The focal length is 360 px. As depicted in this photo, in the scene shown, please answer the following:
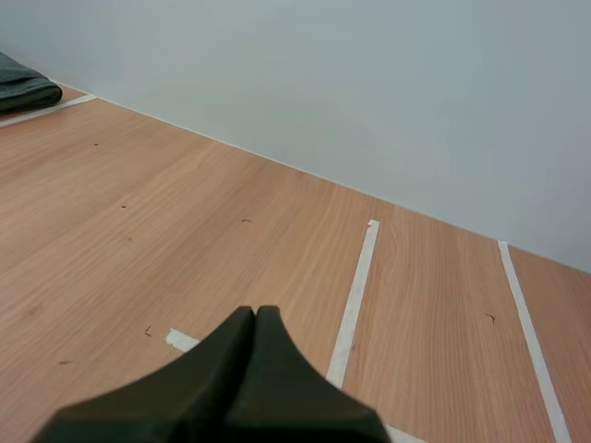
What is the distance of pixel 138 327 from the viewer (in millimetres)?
247

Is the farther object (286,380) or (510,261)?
(510,261)

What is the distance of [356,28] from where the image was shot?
376mm

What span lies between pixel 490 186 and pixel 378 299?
0.22 metres

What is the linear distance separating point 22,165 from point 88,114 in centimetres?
15.0

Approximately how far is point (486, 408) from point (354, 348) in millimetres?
103

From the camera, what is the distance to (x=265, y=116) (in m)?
0.46

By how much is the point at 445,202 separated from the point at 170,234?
32.9cm

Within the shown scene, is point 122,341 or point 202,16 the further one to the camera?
point 202,16

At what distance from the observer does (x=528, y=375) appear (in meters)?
0.29

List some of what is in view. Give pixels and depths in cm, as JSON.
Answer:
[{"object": "towel", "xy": [24, 88], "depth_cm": 44.5}]

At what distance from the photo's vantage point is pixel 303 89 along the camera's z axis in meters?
0.43

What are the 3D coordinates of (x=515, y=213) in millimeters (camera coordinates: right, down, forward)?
(262, -14, 431)

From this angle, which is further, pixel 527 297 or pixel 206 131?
pixel 206 131

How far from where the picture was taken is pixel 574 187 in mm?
397

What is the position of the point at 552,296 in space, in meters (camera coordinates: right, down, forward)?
(0.275, 0.078, 0.385)

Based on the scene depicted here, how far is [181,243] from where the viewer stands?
1.064ft

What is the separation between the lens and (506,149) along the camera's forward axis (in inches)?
15.62
